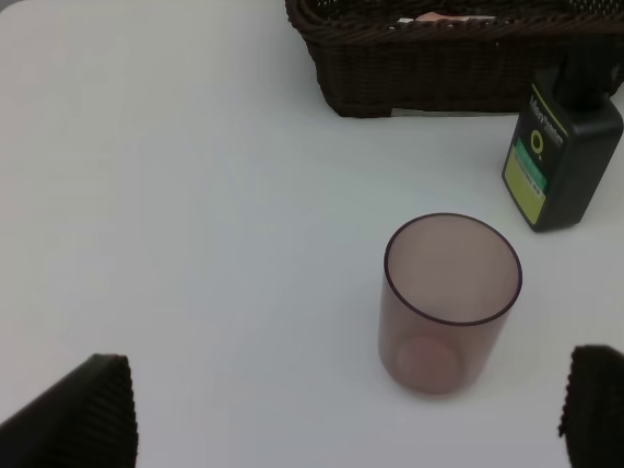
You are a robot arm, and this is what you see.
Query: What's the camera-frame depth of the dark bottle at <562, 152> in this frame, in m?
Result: The depth is 0.403 m.
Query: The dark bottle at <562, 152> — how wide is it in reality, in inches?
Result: I'd put it at 2.7 in.
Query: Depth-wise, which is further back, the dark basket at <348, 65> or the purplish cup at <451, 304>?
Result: the dark basket
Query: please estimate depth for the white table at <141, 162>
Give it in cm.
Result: The white table at <141, 162> sits about 49.7 cm away.
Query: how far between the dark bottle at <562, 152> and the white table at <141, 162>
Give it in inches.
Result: approx 11.7 in
